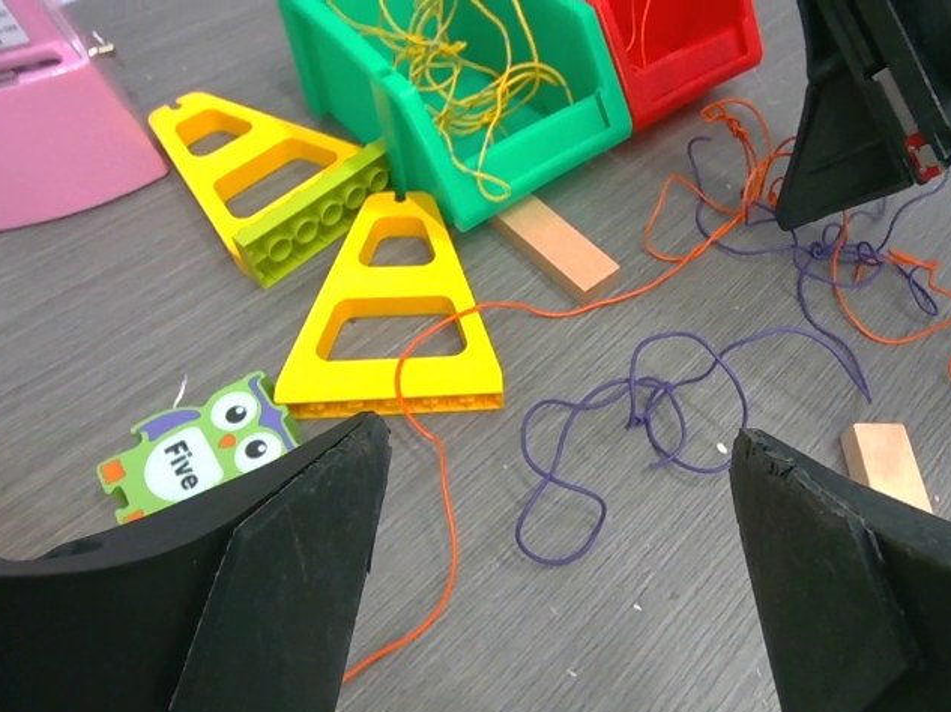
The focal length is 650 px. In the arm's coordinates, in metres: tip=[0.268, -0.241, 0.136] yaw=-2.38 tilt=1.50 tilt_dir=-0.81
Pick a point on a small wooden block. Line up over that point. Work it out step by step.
Small wooden block: pixel (570, 259)
Where the gripper would land: (544, 597)
Gap right in the image ≈ 0.008 m
Gap up in the image ≈ 0.161 m
Image right, in the arm's axes = (cos(yaw), sin(yaw)) = (cos(-2.38), sin(-2.38)) = (-0.724, -0.690)
Image up, in the arm's axes = (-sin(yaw), cos(yaw)) = (0.690, -0.724)
Move = gap right × image right + gap up × image up = 0.008 × (-0.724, -0.690) + 0.161 × (0.690, -0.724) = (0.105, -0.122) m
Goal = tip + move = (0.268, -0.241) + (0.105, -0.122) = (0.373, -0.363) m
Length of the move = √(0.105² + (-0.122)²) = 0.161 m
Already lined up (within 0.02 m)? 0.161 ≥ 0.02, so no
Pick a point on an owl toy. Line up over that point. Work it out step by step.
Owl toy: pixel (208, 443)
Where the gripper would land: (544, 597)
Gap right in the image ≈ -0.133 m
Gap up in the image ≈ 0.050 m
Image right, in the arm's axes = (cos(yaw), sin(yaw)) = (cos(-2.38), sin(-2.38)) = (-0.724, -0.690)
Image up, in the arm's axes = (-sin(yaw), cos(yaw)) = (0.690, -0.724)
Move = gap right × image right + gap up × image up = -0.133 × (-0.724, -0.690) + 0.050 × (0.690, -0.724) = (0.131, 0.056) m
Goal = tip + move = (0.268, -0.241) + (0.131, 0.056) = (0.399, -0.185) m
Length of the move = √(0.131² + 0.056²) = 0.142 m
Already lined up (within 0.02 m)? 0.142 ≥ 0.02, so no
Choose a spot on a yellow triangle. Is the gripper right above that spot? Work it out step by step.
Yellow triangle: pixel (326, 389)
Where the gripper would land: (544, 597)
Gap right in the image ≈ -0.094 m
Gap up in the image ≈ 0.077 m
Image right, in the arm's axes = (cos(yaw), sin(yaw)) = (cos(-2.38), sin(-2.38)) = (-0.724, -0.690)
Image up, in the arm's axes = (-sin(yaw), cos(yaw)) = (0.690, -0.724)
Move = gap right × image right + gap up × image up = -0.094 × (-0.724, -0.690) + 0.077 × (0.690, -0.724) = (0.121, 0.009) m
Goal = tip + move = (0.268, -0.241) + (0.121, 0.009) = (0.389, -0.232) m
Length of the move = √(0.121² + 0.009²) = 0.121 m
Lined up (within 0.02 m)? 0.121 ≥ 0.02, so no
